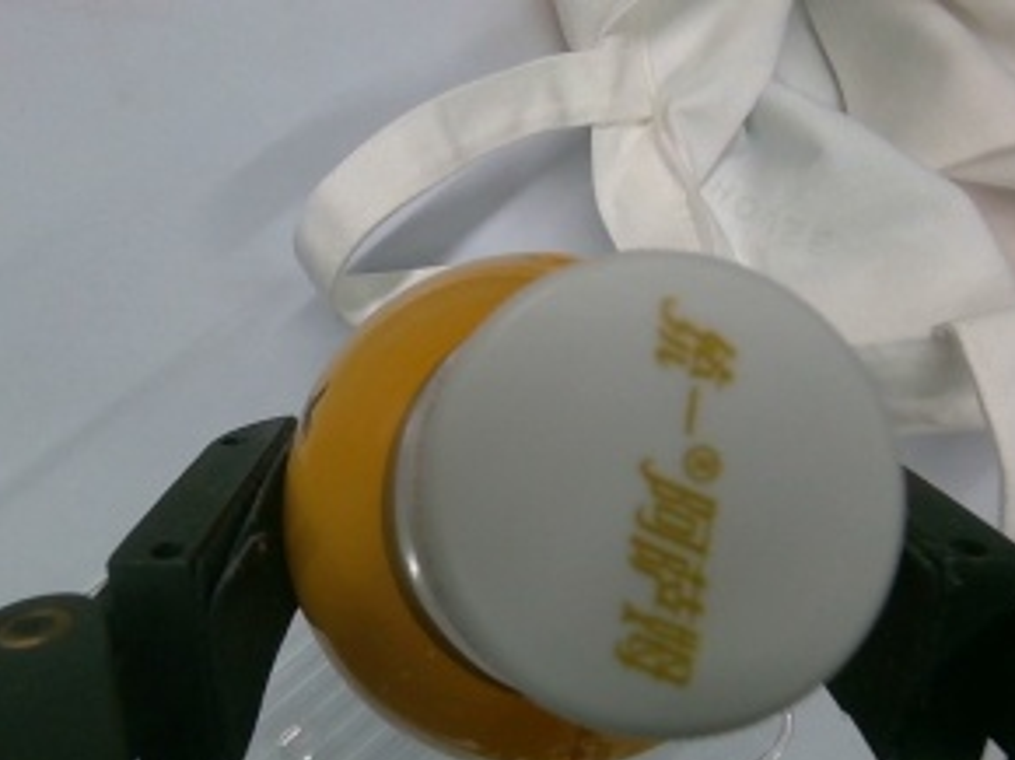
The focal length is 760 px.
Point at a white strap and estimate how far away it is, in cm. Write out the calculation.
Pixel: (579, 89)
Edge pixels: (310, 269), (621, 48)
Apparent span = √((621 - 310)² + (269 - 48)²) = 382 px
Physical span ≈ 13.2 cm
Depth = focal length · physical span / apparent span = 760 · 13.2 / 382 = 26.3 cm
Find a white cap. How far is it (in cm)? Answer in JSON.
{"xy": [621, 593], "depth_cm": 5.5}
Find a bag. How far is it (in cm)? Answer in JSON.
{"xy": [929, 155], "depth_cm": 28.0}
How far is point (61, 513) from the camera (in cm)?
27.7
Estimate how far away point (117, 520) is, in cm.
27.9
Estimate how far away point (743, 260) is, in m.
0.29
